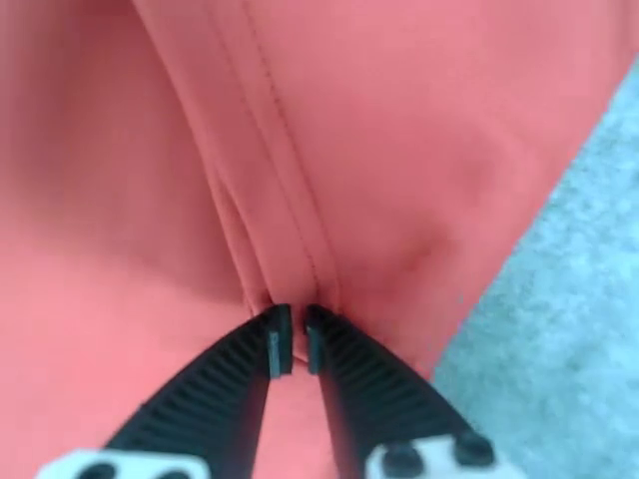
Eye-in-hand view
how far away is the red shirt at x=430, y=141 from the camera in this shot
Tell me briefly.

I'd estimate 10.8 centimetres.

Find the distance between the spot at pixel x=73, y=133 and the camera. Tell me briefly.

I'd say 11.0 centimetres.

How far is the spot at pixel x=326, y=72 from where the picture was taken? Tell me briefly.

10.3 centimetres.

Camera distance of the spot at pixel x=517, y=387? Tell me briefly.

14.8 centimetres.

From the camera's point of view, is the spot at pixel x=172, y=20 or the spot at pixel x=369, y=259 farther away? Tell me briefly.

The spot at pixel x=369, y=259, I'd say.

What distance separates the spot at pixel x=511, y=219 from the camera? Tell me briefly.

That's 11.6 centimetres.

